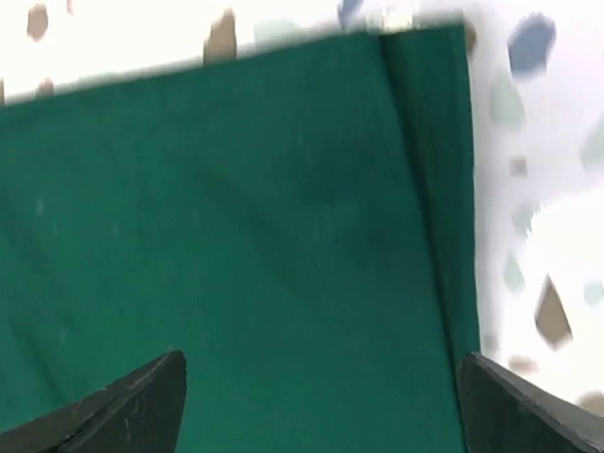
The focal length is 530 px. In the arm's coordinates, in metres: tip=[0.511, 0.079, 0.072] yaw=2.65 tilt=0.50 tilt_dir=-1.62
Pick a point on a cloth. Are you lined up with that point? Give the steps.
Cloth: pixel (249, 214)
Where the gripper would land: (356, 291)
Error right in the picture ≈ -0.040 m
Error up in the picture ≈ 0.028 m
Picture right, in the arm's axes = (cos(yaw), sin(yaw)) = (cos(2.65), sin(2.65)) = (-0.882, 0.472)
Picture up, in the arm's axes = (-sin(yaw), cos(yaw)) = (-0.472, -0.882)
Move = error right × picture right + error up × picture up = -0.040 × (-0.882, 0.472) + 0.028 × (-0.472, -0.882) = (0.022, -0.044) m
New position = tip + move = (0.511, 0.079) + (0.022, -0.044) = (0.533, 0.035) m
Length of the move = √(0.022² + (-0.044)²) = 0.049 m
Lined up (within 0.02 m)? 0.049 ≥ 0.02, so no
